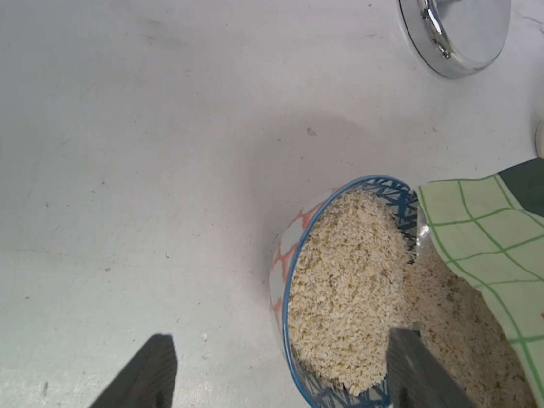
fingers to the breakfast bowl at 344,406 forward along the gripper's pointing direction	1.4in
the breakfast bowl at 344,406 alignment move from the tool axis	right: 1.6in / down: 3.8in
